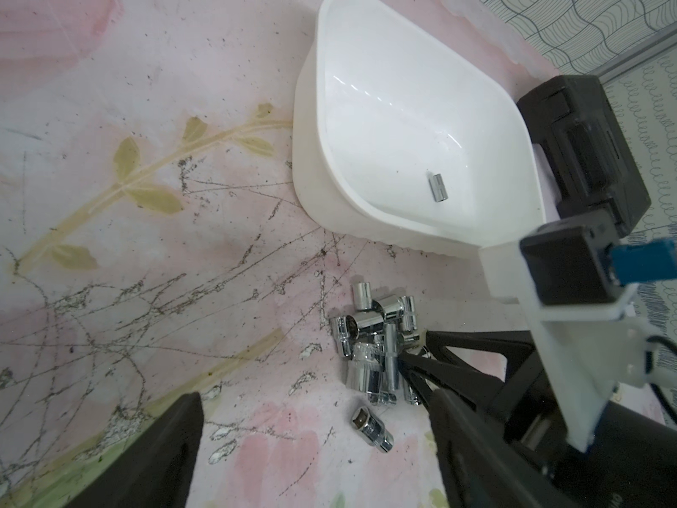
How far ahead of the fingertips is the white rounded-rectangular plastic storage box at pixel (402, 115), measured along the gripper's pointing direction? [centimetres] ~25.3 cm.
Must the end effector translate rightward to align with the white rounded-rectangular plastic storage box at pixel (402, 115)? Yes.
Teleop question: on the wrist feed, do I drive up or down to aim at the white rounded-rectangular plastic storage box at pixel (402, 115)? Up.
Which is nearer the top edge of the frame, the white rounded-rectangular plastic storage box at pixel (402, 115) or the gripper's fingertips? The white rounded-rectangular plastic storage box at pixel (402, 115).
